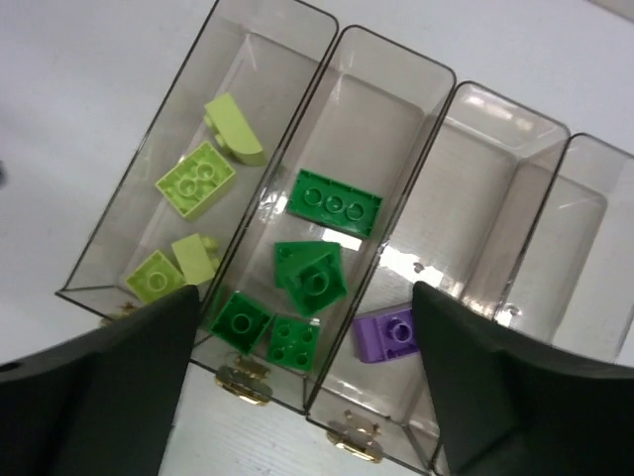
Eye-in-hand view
Estimate the distance between the camera and point (561, 257). Report lengths in meters. No need to be exact.
Answer:
roughly 0.30 m
How far back from the lens is point (12, 232)? Report lengths in meters. No need to be exact.
Answer:
roughly 0.29 m
Please report the distance between the lens and point (243, 177). Report lengths in meters. No need to be exact.
Answer:
roughly 0.29 m
